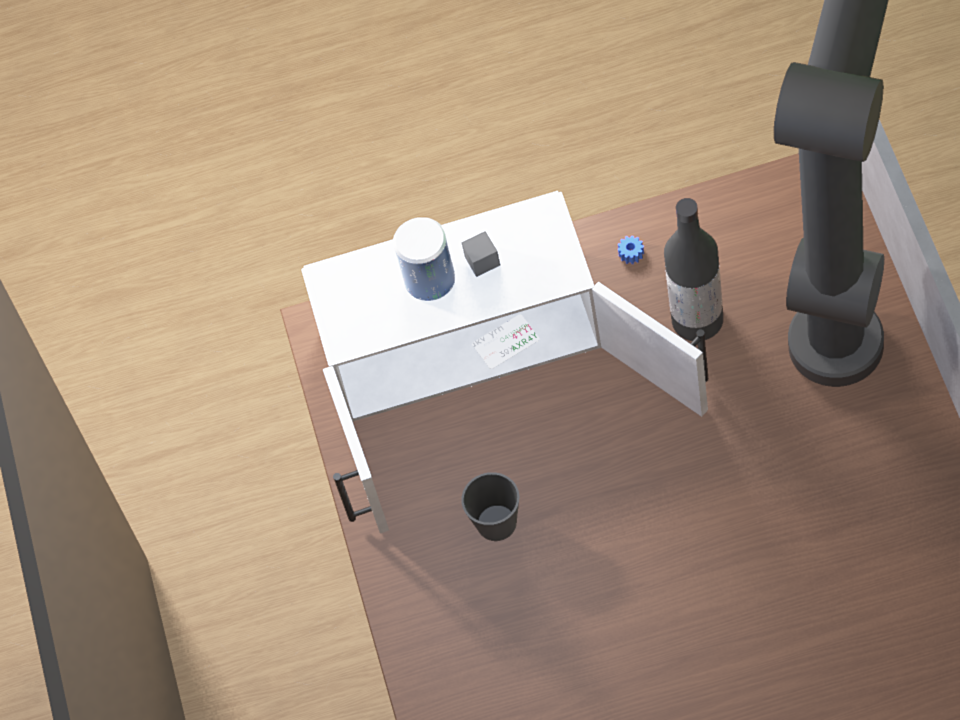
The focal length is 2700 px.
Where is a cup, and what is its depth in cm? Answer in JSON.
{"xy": [492, 505], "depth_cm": 380.7}
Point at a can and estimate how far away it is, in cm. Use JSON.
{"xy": [424, 259], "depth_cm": 370.0}
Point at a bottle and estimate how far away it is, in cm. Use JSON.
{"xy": [693, 276], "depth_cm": 374.9}
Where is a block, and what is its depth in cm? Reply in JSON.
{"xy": [480, 253], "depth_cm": 377.7}
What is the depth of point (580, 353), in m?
3.918
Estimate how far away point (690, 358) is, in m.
3.709
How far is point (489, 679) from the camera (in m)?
3.683
